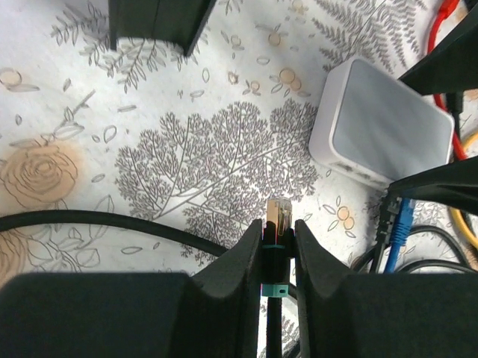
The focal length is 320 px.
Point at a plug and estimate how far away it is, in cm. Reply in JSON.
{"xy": [278, 211], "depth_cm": 14.6}
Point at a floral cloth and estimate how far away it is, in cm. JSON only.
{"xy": [154, 149], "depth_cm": 16.2}
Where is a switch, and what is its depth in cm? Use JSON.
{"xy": [381, 127], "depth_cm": 20.4}
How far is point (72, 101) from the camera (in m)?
0.148
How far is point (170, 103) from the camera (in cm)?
16.8
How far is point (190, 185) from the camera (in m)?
0.169
